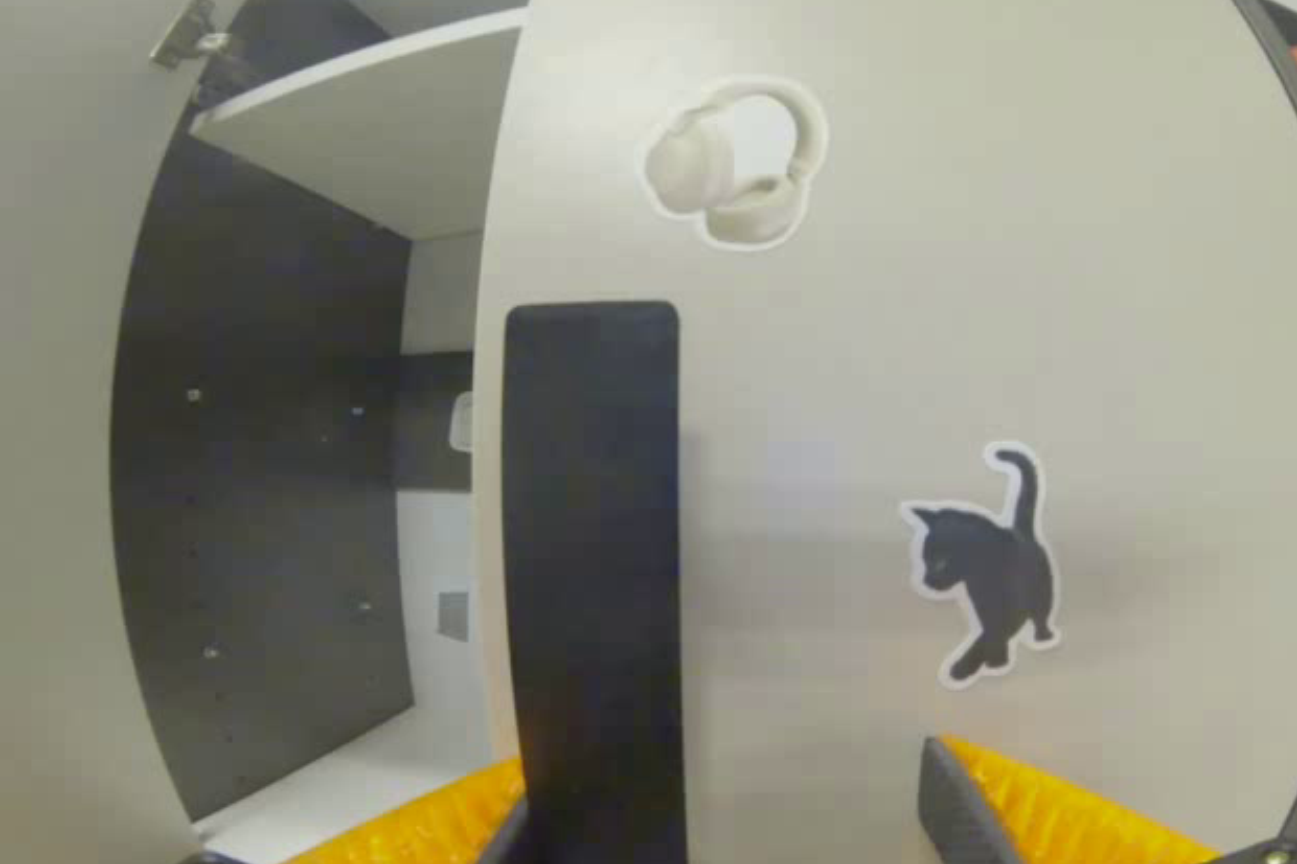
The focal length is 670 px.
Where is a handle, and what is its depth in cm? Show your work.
Position in the image: (593, 605)
Edge pixels: (507, 622), (681, 619)
Apparent span = √((681 − 507)² + (622 − 619)²) = 174 px
Real span ≈ 3.2 cm
Distance = focal length × real span / apparent span = 670 × 3.2 / 174 = 12.3 cm
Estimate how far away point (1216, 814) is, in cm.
14.0
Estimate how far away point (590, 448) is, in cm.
11.7
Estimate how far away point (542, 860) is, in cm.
11.4
